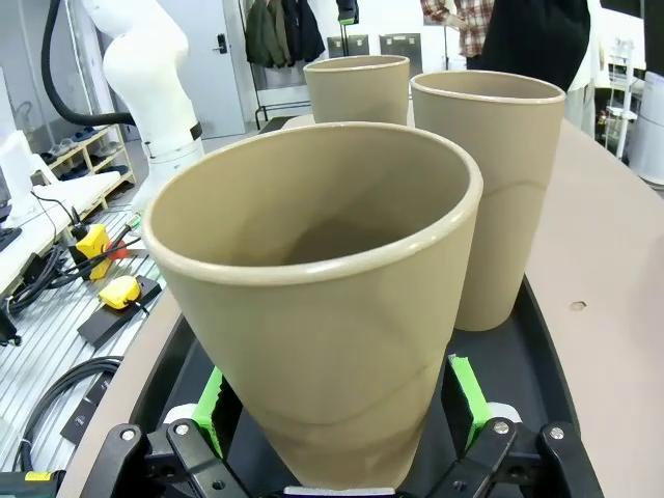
Is the spot at pixel (233, 222) or is the spot at pixel (303, 402) the farther one from the camera?
The spot at pixel (233, 222) lies farther out.
Say the depth of the spot at pixel (352, 26). Measure in cm.
Estimated at 328.2 centimeters.
Checking: how far is the spot at pixel (319, 306) from my camera right now (cm)?
The depth is 6.3 centimeters.
Seen from the camera, which is farther off, the spot at pixel (320, 387) or the spot at pixel (586, 173)?
That's the spot at pixel (586, 173).
